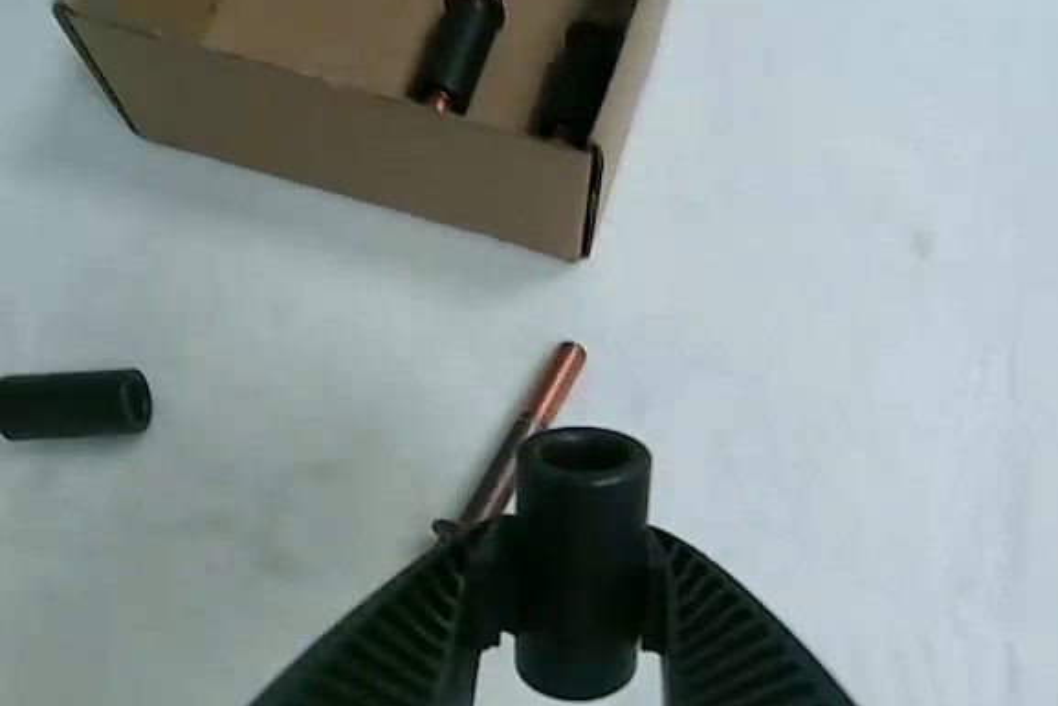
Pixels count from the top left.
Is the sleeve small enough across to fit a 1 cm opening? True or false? False.
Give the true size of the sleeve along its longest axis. 4.3 cm.
